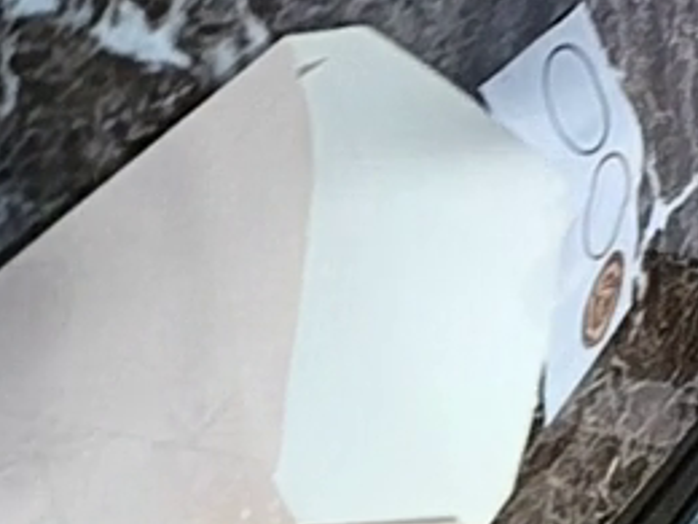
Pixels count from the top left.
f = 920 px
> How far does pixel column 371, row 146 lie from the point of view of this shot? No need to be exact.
8 inches.
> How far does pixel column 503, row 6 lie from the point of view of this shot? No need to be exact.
9 inches.
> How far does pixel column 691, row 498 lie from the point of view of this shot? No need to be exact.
17 inches.
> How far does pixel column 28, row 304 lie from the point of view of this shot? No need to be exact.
5 inches.
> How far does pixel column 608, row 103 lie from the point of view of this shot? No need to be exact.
11 inches.
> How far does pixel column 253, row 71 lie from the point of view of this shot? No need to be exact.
7 inches.
